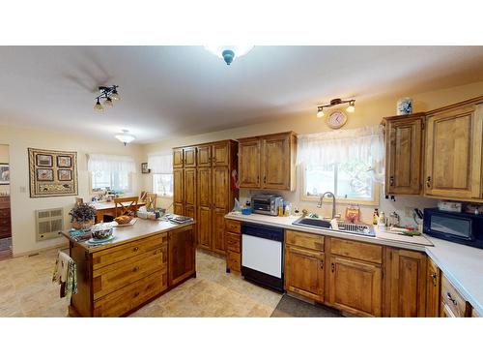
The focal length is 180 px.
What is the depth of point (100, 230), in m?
1.724
